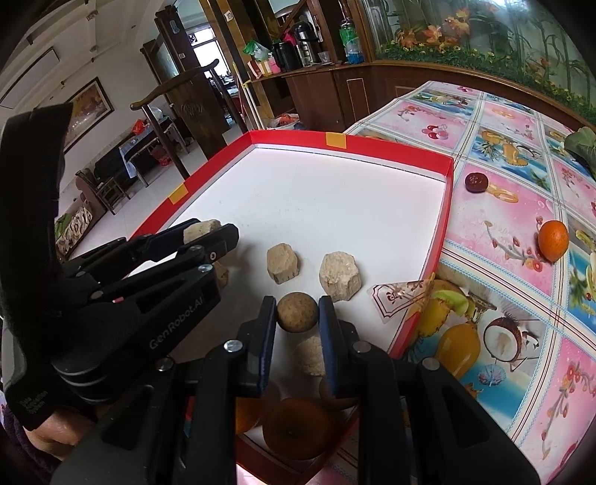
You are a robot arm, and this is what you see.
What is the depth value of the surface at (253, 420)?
around 3.7 inches
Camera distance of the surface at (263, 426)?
around 3.3 inches
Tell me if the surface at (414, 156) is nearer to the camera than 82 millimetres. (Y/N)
N
